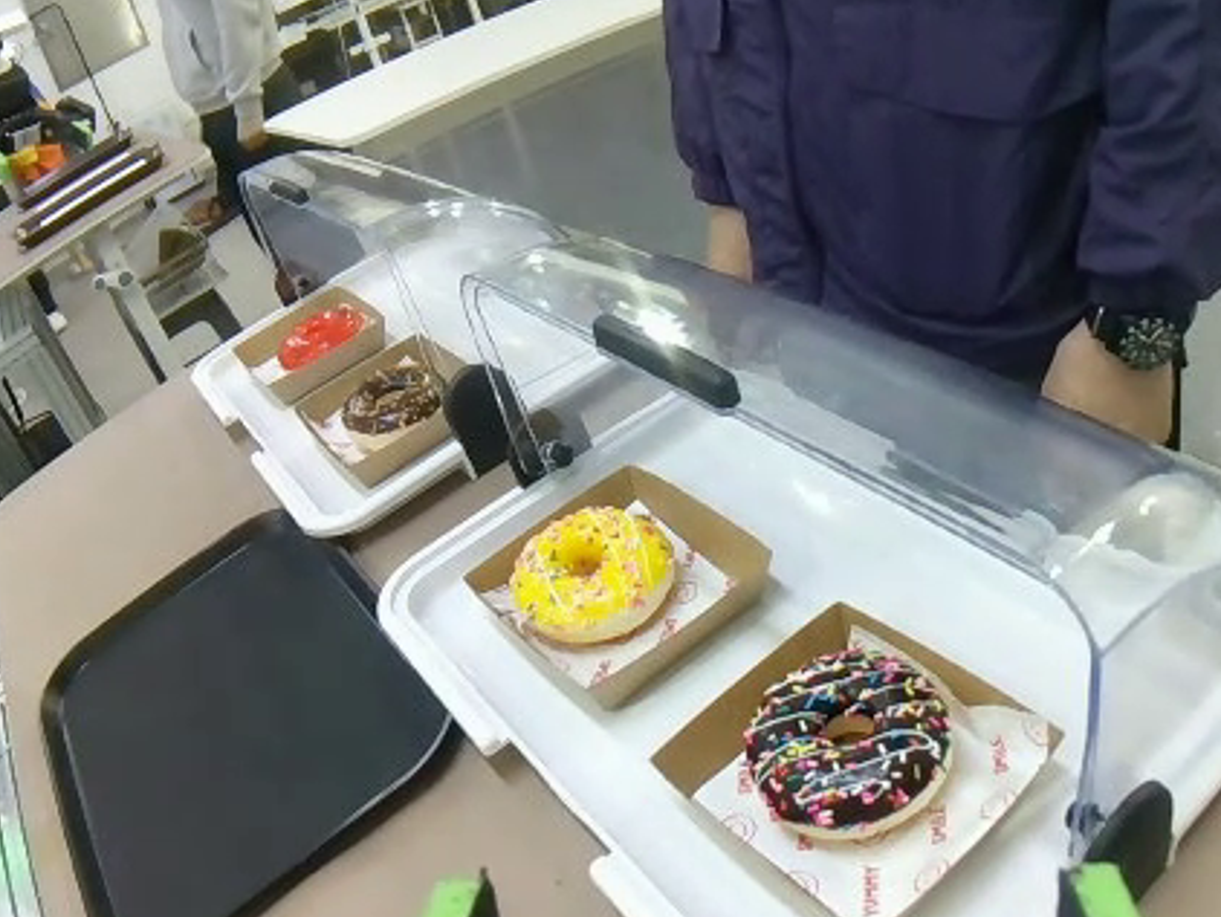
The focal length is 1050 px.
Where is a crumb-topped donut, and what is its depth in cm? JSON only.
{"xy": [854, 736], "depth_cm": 45.8}
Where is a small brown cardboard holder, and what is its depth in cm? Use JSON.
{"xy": [623, 666], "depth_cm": 54.2}
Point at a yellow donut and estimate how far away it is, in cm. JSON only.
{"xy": [591, 579], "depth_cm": 56.5}
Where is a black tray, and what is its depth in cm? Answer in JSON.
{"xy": [235, 721], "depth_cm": 62.3}
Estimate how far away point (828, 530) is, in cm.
60.1
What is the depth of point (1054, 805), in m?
0.43
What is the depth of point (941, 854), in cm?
41.8
